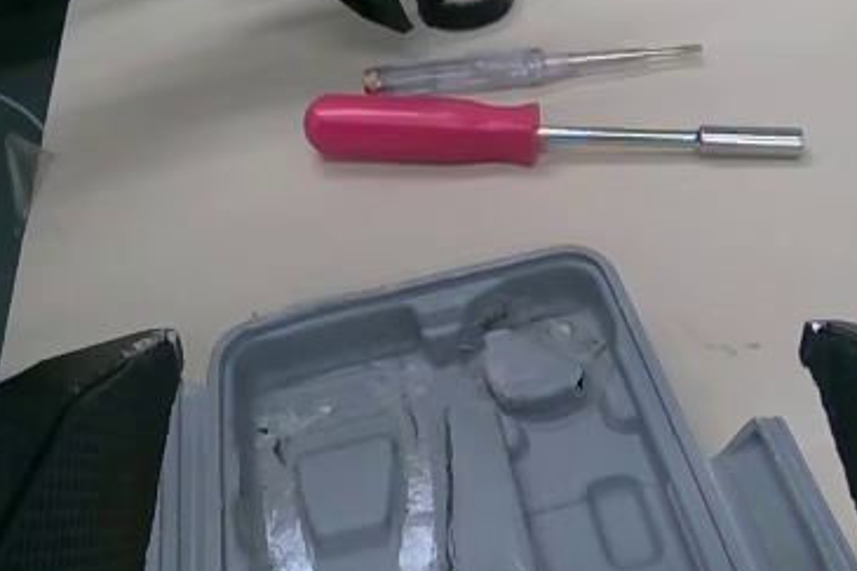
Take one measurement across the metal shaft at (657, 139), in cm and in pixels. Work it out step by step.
Physical span ≈ 8.9 cm
Opposite edges: (541, 136), (803, 144)
Apparent span = √((803 - 541)² + (144 - 136)²) = 262 px
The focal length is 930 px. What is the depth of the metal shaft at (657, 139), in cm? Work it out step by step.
Distance from the camera = focal length · physical span / apparent span = 930 · 8.9 / 262 = 31.6 cm
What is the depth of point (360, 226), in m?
0.332
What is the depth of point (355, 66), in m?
0.399
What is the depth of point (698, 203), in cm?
30.8
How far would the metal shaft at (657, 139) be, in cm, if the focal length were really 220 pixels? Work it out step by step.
Distance from the camera = focal length · physical span / apparent span = 220 · 8.9 / 262 = 7.5 cm
